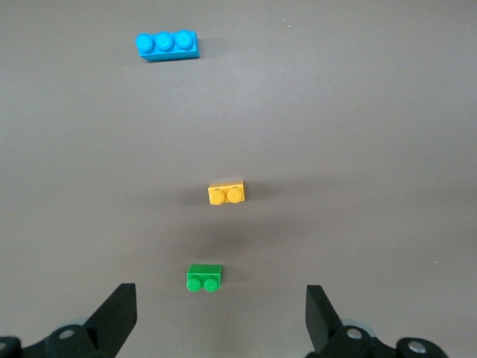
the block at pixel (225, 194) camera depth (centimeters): 51.9
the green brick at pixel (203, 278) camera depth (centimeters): 54.5
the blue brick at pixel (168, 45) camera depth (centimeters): 45.2
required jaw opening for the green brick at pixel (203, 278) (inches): 2.6
